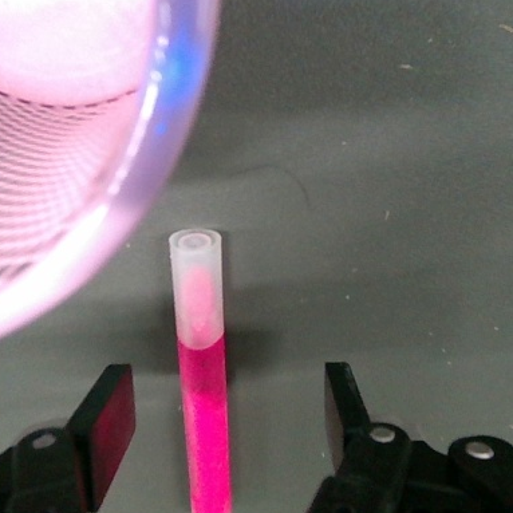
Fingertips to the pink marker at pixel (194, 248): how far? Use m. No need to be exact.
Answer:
0.05 m
